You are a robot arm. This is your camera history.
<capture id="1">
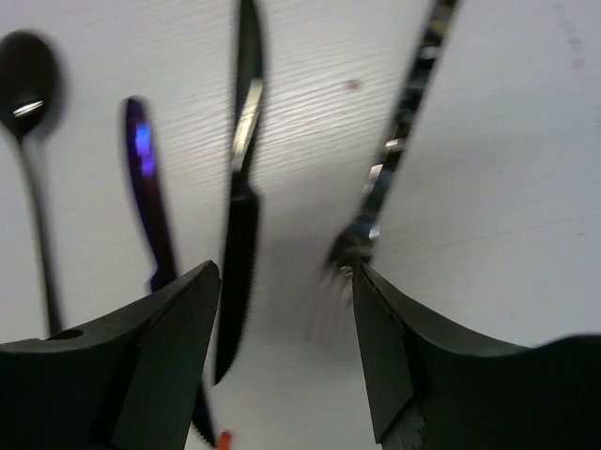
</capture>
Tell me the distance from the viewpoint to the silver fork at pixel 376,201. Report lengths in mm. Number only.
198
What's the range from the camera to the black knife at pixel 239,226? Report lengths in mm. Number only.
202
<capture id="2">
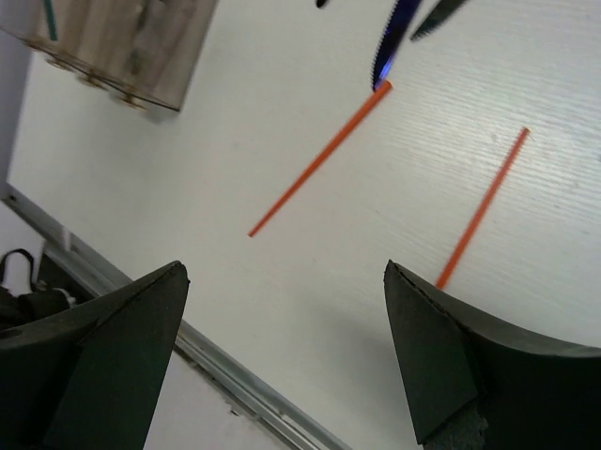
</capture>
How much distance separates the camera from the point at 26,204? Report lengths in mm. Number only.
596
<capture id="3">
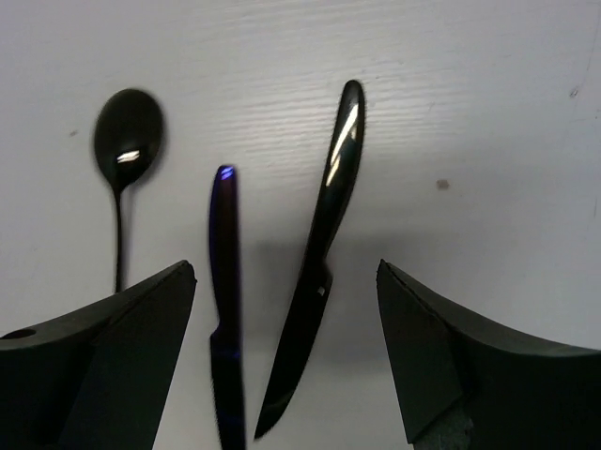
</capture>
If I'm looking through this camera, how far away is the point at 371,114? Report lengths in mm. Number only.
189
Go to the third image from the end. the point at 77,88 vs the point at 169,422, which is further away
point at 77,88
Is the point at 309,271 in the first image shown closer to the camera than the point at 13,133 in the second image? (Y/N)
Y.
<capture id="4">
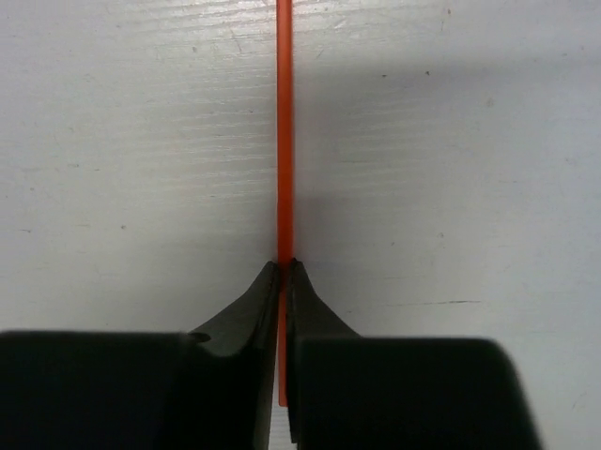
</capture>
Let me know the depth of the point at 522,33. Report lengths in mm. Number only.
111
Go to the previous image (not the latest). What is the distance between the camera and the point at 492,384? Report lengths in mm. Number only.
60
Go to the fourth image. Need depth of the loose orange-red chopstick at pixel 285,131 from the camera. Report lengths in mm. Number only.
125
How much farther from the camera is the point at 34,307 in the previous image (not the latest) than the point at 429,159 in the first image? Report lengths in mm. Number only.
44
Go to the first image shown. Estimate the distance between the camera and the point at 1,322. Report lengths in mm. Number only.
221
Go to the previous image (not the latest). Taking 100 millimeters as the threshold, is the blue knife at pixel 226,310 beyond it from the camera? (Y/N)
Y.
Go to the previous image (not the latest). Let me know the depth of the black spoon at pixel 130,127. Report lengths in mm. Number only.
198
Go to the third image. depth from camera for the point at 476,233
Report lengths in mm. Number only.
194
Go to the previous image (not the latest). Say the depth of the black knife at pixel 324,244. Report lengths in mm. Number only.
202
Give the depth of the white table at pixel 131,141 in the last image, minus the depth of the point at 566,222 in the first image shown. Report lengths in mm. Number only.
-70
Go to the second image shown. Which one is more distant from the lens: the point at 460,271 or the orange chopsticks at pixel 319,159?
orange chopsticks at pixel 319,159
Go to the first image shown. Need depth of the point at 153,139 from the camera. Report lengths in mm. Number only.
196
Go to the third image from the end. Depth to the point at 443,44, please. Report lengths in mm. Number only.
277
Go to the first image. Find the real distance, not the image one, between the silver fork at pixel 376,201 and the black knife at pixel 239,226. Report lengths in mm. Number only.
75
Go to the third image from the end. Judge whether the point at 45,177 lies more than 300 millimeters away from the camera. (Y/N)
Y.
